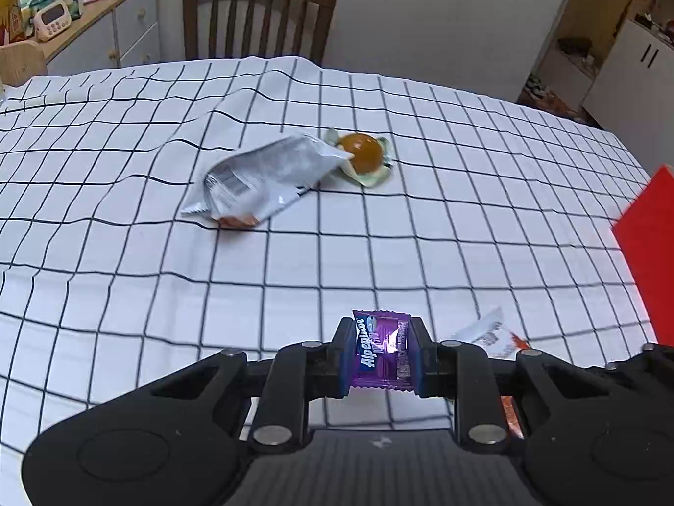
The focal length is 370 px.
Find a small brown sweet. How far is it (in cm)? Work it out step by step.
Location: (366, 150)
Endpoints: (353, 133), (375, 170)
Size in the image = √((375 - 353)² + (170 - 133)²) = 43 px
Real size ≈ 3.8 cm
Distance from the camera = focal length × real size / size in the image = 370 × 3.8 / 43 = 32.7 cm
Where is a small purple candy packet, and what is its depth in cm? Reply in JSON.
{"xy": [380, 356], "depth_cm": 13.2}
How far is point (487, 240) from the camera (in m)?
0.313
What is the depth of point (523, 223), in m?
0.341
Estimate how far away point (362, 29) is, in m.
0.990
